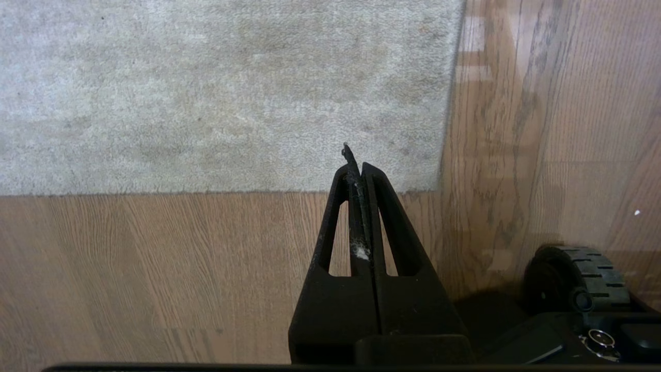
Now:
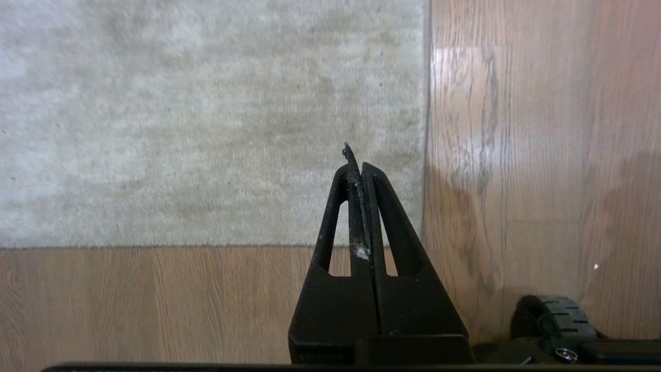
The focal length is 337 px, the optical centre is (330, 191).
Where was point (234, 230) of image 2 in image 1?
[213, 176]
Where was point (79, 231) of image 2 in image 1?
[29, 178]
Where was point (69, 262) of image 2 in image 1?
[30, 211]
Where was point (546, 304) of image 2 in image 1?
[576, 262]
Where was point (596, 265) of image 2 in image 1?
[637, 211]
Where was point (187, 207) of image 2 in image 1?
[152, 150]
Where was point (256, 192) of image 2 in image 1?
[235, 131]
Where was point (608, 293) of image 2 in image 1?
[642, 239]
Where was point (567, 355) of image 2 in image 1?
[602, 340]
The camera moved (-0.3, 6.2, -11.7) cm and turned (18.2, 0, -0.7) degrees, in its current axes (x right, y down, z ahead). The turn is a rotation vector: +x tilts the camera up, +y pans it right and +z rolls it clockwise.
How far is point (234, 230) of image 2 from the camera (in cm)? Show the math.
Same point in image 1: (213, 176)
Lens distortion: small
With the camera's turn undone = (213, 176) rotated by (-18.2, 0, 0.7) degrees = (208, 284)
Shift in y = 284 − 230 = 54 px
Pixels from centre = 284 − 191 = 93 px
Depth = (focal length × move down − pixels from centre × move ahead) / shift = (337 × 6.2 − 93 × (-11.7)) / 54 = (2089.4 − (-1088.1)) / 54 = 3177.5 / 54 = 58.8 cm
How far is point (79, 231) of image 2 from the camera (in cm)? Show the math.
Same point in image 1: (29, 178)
Lens distortion: small
With the camera's turn undone = (29, 178) rotated by (-18.2, 0, 0.7) degrees = (17, 284)
Shift in x = 17 − 79 = -62 px
Pixels from centre = 17 − 330 = -313 px
Depth = (focal length × move right − pixels from centre × move ahead) / shift = (337 × (-0.3) − (-313) × (-11.7)) / (-62) = (-101.1 − 3662.1) / (-62) = -3763.2 / (-62) = 60.7 cm
